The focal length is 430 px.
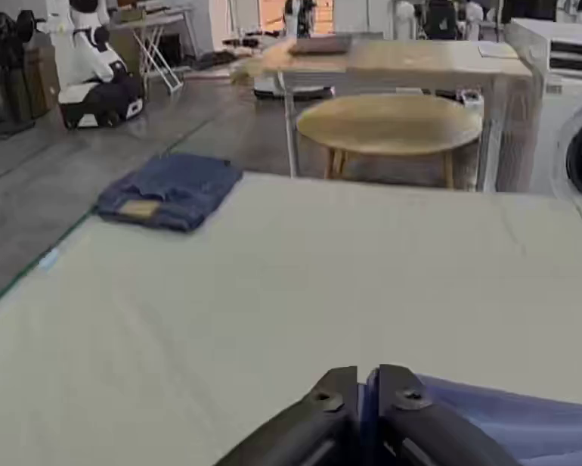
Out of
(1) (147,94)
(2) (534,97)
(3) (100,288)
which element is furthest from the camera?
(1) (147,94)

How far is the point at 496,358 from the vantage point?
476 millimetres

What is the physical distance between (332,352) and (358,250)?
0.748 feet

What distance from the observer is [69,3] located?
2765 mm

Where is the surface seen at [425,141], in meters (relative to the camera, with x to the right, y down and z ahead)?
(0.479, -0.323, 1.456)

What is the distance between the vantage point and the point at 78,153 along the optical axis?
296.6cm

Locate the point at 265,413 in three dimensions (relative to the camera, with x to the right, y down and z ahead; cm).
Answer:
(-3.2, 19.8, 45.3)

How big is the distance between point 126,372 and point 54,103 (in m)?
4.497

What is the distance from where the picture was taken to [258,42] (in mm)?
3310

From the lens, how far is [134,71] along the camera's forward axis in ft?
13.166

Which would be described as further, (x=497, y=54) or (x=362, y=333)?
(x=497, y=54)

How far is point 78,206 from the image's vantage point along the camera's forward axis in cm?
227.4

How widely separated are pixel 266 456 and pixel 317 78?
1.386 m

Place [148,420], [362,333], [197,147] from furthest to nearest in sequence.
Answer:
[197,147] → [362,333] → [148,420]

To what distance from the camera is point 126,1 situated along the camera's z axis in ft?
14.052

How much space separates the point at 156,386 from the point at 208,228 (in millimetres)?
358

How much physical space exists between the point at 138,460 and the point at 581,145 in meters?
1.418

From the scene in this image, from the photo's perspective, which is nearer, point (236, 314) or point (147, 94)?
point (236, 314)

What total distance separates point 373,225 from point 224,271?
280mm

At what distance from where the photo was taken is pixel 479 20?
221.5cm

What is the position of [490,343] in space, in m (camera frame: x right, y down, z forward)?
(0.249, 0.147, 0.500)

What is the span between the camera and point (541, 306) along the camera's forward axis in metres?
0.538

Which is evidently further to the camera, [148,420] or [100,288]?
[100,288]
